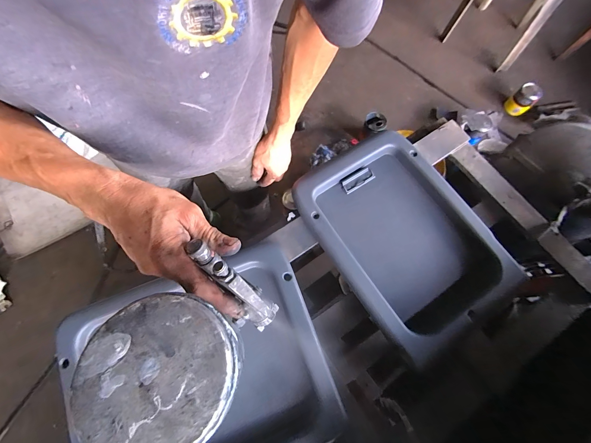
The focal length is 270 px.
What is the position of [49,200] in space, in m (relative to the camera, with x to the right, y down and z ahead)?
(-1.100, -0.094, 1.219)

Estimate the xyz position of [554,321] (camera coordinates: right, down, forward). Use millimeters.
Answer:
(512, 198, 539)

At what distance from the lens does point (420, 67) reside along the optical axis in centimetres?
154.0

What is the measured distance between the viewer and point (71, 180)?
230mm

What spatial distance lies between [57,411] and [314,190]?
1329 millimetres

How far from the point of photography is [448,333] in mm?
509

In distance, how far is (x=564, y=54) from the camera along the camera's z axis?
4.551 ft

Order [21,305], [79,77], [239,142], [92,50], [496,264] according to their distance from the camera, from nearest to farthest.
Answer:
[92,50] → [79,77] → [239,142] → [496,264] → [21,305]

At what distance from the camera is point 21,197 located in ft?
3.964

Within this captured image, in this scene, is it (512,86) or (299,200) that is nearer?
(299,200)

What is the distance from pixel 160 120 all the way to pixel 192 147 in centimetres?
7.1

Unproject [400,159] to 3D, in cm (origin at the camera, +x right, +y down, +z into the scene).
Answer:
(22.5, -13.2, 58.3)

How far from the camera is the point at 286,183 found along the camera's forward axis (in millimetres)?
1148

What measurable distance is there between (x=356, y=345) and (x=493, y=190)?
20.71 inches

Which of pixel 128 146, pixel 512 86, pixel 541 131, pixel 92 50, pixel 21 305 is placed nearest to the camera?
pixel 92 50

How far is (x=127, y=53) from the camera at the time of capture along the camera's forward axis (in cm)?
19.3

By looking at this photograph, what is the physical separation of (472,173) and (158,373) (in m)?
0.707

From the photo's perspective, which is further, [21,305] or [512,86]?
[512,86]

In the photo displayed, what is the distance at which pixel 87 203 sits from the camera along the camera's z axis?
9.37 inches

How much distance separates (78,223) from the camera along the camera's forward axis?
4.469 feet

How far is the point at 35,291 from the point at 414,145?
4.945 ft

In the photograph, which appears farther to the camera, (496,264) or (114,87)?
(496,264)

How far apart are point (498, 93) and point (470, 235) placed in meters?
1.376
